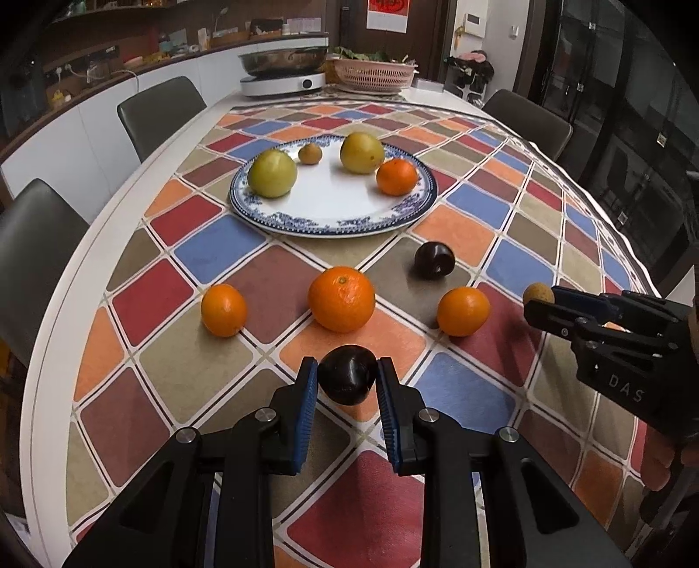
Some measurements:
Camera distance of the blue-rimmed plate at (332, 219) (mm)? Around 226mm
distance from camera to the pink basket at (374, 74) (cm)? Around 50.7cm
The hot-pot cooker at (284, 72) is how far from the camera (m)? Around 0.512m
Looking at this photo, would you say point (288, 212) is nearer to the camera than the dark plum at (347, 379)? No
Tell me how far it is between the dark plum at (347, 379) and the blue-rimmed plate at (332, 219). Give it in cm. Around 15.7cm
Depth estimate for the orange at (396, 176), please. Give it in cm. Around 23.3cm
